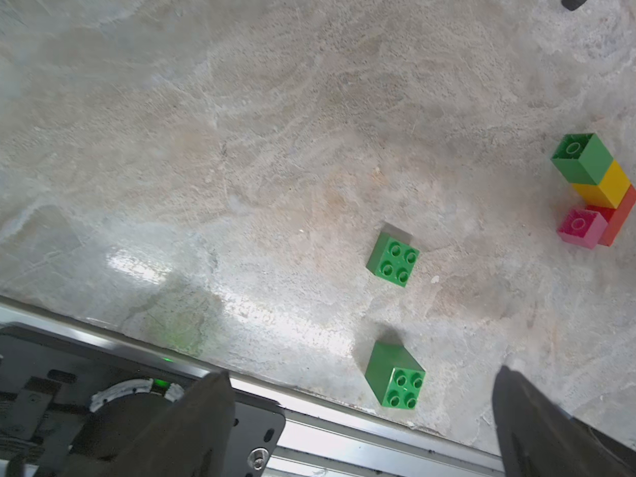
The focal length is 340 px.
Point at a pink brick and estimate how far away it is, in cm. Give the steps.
Position in the image: (583, 227)
Opposite edges: (573, 243), (593, 210)
Span in the image = √((593 − 573)² + (243 − 210)²) = 39 px
Actual span ≈ 3.8 cm
Depth = focal length × actual span ÷ span in the image = 340 × 3.8 ÷ 39 = 33.1 cm
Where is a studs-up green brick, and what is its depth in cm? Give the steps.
Position in the image: (393, 375)
Opposite edges: (367, 367), (421, 385)
Span in the image = √((421 − 367)² + (385 − 367)²) = 57 px
Actual span ≈ 4.7 cm
Depth = focal length × actual span ÷ span in the image = 340 × 4.7 ÷ 57 = 28.0 cm
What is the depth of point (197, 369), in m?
0.25
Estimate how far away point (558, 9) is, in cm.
32.7
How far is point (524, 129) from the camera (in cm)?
33.0
